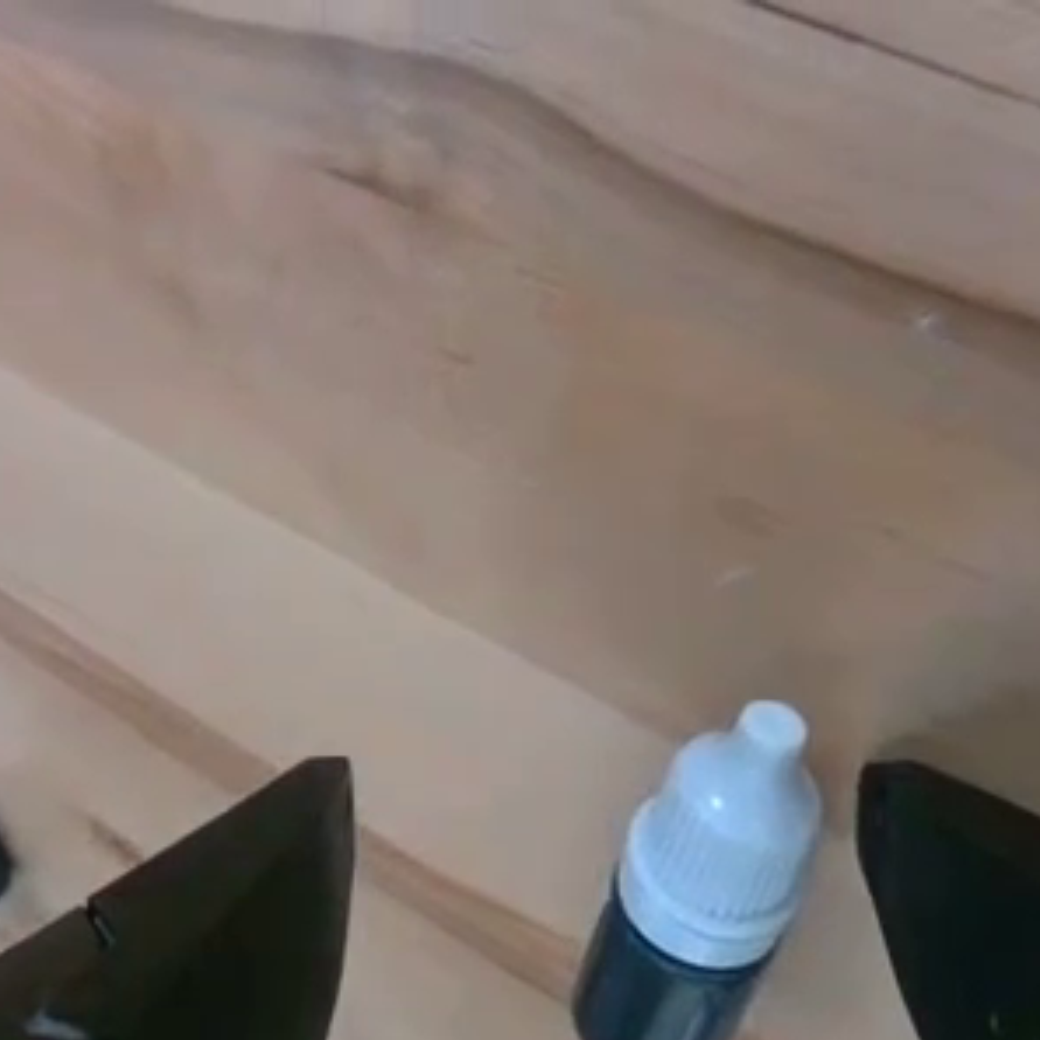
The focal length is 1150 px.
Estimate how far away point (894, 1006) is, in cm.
12.3
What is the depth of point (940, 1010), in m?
0.099
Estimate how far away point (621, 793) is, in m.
0.130
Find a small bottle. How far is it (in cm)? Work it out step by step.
Location: (702, 905)
Edges: (622, 862), (786, 922)
Size in pixels = √((786 - 622)² + (922 - 862)²) = 175 px
Real size ≈ 1.7 cm
Depth = focal length · real size / size in pixels = 1150 · 1.7 / 175 = 11.2 cm
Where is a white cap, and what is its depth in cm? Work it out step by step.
Location: (726, 824)
Edges: (644, 807), (805, 854)
Size in pixels = √((805 - 644)² + (854 - 807)²) = 168 px
Real size ≈ 1.6 cm
Depth = focal length · real size / size in pixels = 1150 · 1.6 / 168 = 11.0 cm
